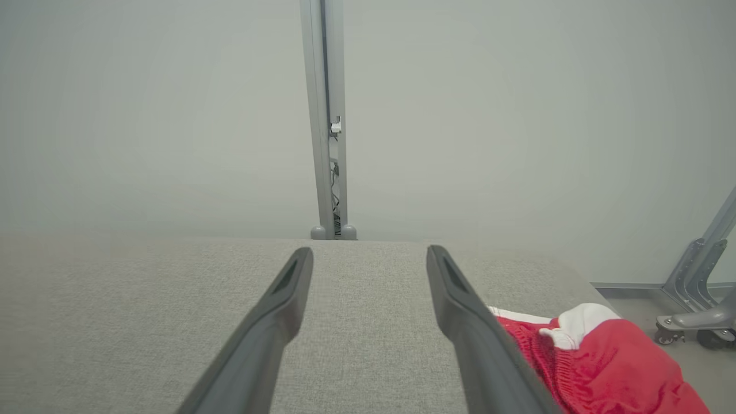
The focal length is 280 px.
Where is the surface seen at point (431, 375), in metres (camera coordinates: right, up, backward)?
(0.052, -0.120, -0.231)

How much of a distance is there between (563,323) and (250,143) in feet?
2.07

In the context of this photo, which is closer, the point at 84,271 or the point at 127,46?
the point at 84,271

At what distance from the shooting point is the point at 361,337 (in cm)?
26.1

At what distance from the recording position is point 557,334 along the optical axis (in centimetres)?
21.4

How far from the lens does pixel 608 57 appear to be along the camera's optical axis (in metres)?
0.53

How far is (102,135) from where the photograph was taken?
60.3 cm

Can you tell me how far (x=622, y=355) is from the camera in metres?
0.21

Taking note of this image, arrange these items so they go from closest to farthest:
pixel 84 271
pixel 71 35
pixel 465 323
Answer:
pixel 465 323, pixel 84 271, pixel 71 35

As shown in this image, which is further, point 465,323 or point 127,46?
point 127,46

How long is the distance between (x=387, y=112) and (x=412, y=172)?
14.2 centimetres

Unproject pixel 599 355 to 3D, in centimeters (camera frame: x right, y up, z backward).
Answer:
(18.3, -10.0, -21.7)

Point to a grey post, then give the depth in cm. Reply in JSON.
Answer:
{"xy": [321, 115], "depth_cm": 60.1}

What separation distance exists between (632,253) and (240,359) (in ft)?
3.24

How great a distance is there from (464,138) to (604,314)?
1.477 ft

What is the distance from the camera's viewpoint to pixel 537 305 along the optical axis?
309 millimetres

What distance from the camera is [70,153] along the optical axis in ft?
2.02

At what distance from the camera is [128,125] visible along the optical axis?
597 millimetres
